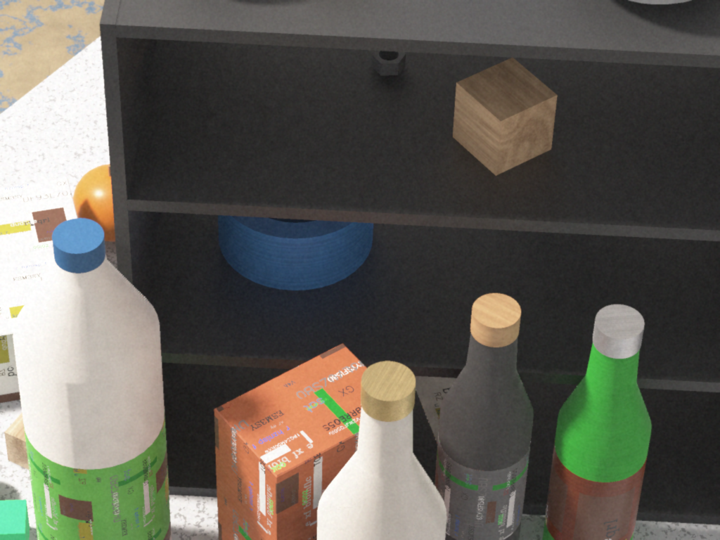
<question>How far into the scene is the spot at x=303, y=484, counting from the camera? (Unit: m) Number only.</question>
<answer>1.36</answer>
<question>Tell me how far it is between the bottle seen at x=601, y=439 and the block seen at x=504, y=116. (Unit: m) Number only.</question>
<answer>0.21</answer>
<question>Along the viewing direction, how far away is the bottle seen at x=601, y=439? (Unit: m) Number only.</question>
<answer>1.40</answer>
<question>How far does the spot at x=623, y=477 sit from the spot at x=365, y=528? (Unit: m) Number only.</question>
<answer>0.22</answer>
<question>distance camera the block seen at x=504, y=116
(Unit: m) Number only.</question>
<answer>1.36</answer>
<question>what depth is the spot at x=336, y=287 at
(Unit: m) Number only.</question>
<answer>1.50</answer>
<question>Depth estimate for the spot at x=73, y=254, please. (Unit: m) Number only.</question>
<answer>1.28</answer>
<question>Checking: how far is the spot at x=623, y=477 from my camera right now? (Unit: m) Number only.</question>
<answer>1.43</answer>
